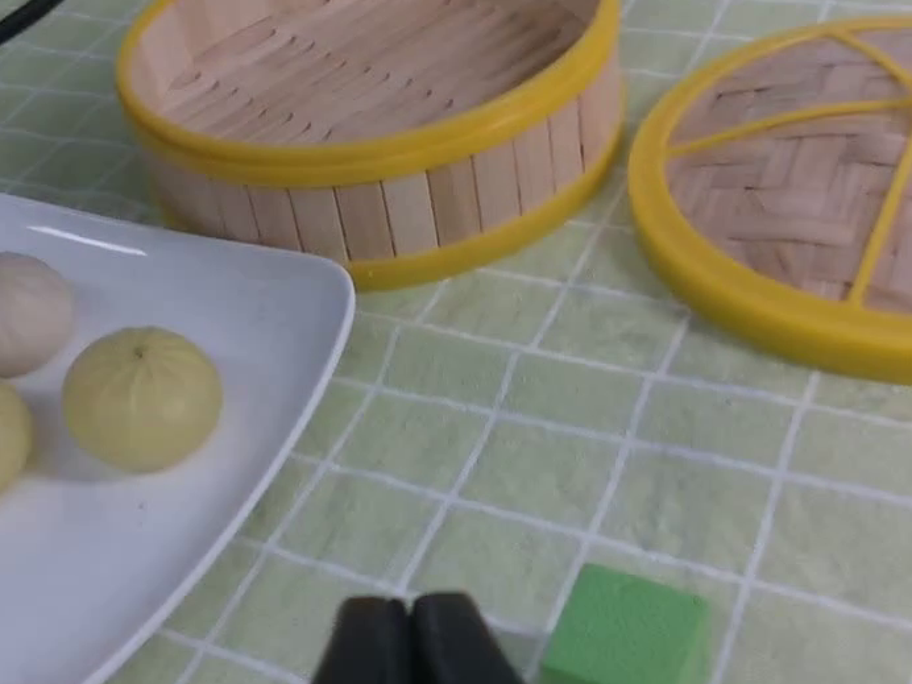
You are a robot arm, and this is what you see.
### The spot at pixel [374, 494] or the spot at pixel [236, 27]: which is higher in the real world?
The spot at pixel [236, 27].

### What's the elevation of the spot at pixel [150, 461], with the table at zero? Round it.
0.02 m.

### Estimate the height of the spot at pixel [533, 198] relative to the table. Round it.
0.02 m.

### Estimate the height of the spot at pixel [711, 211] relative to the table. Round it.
0.02 m.

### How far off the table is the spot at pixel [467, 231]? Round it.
0.02 m.

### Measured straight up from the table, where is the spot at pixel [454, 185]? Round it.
0.04 m.

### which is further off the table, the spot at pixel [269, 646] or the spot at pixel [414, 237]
The spot at pixel [414, 237].

